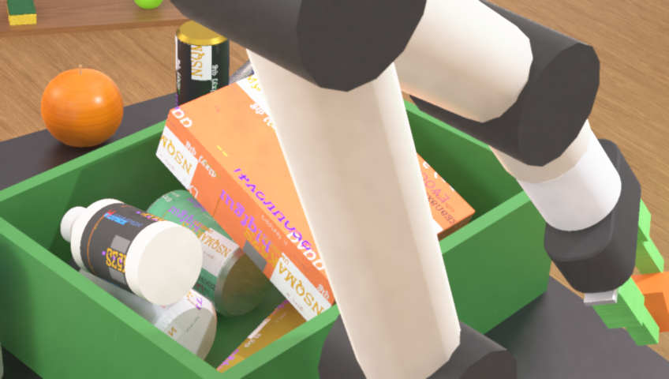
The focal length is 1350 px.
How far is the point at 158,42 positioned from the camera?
316.6cm

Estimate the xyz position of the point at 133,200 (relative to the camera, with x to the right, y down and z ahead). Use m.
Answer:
(-0.178, 0.010, 1.198)

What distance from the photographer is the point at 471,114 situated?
78.9cm

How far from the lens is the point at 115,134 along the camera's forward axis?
1.412m

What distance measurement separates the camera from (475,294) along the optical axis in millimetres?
1122

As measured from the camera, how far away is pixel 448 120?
0.851m

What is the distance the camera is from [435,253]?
717 mm

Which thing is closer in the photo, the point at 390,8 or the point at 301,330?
the point at 390,8

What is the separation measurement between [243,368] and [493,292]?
0.297 meters

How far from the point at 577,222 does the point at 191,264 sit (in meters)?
0.295

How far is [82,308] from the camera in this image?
99.7 centimetres

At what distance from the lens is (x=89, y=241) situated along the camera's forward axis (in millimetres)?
1026

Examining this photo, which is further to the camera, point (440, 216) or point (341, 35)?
point (440, 216)

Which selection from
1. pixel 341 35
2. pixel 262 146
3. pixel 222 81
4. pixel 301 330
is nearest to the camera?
pixel 341 35

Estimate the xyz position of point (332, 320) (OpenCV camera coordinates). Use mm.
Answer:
(-1, 95, 975)

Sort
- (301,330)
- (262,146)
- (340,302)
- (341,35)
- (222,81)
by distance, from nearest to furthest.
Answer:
1. (341,35)
2. (340,302)
3. (301,330)
4. (262,146)
5. (222,81)

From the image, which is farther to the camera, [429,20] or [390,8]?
[429,20]

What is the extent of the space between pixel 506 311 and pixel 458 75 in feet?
1.654

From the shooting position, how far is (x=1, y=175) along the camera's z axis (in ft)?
4.377

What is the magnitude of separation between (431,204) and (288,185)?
0.124 meters

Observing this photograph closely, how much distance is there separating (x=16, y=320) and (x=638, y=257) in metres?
0.491

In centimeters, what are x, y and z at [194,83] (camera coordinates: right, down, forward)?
(-13.8, -10.5, 133.2)

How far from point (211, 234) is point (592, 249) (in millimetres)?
360
